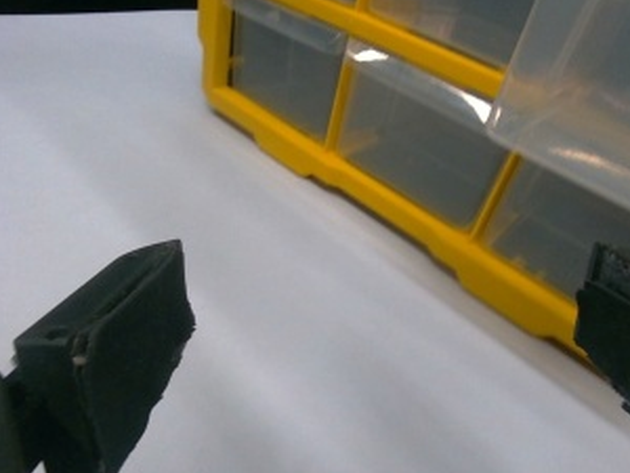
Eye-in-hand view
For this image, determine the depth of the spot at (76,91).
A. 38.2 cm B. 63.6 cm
A
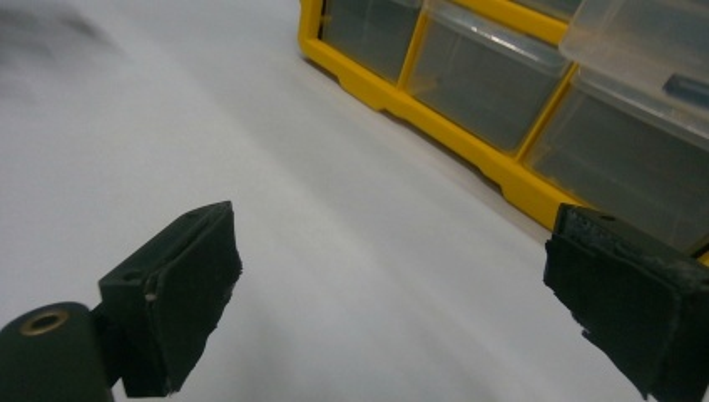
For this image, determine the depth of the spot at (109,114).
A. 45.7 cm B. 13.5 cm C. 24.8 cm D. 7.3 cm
C
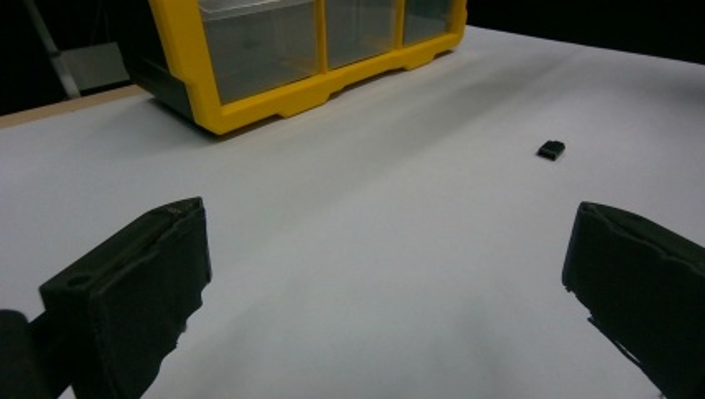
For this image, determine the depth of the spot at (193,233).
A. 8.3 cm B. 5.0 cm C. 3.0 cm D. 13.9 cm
A
